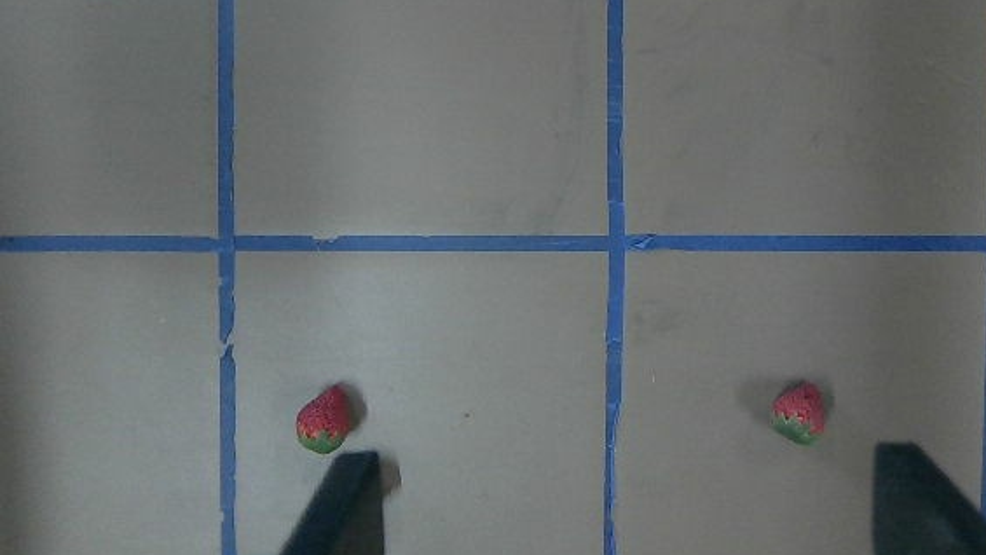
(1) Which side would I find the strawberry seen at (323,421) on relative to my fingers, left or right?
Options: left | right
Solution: left
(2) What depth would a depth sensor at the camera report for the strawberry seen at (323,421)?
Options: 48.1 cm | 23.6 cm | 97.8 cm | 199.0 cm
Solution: 48.1 cm
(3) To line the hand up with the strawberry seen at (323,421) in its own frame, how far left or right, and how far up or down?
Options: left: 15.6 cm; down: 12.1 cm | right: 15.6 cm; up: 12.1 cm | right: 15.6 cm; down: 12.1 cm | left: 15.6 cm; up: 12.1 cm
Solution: left: 15.6 cm; down: 12.1 cm
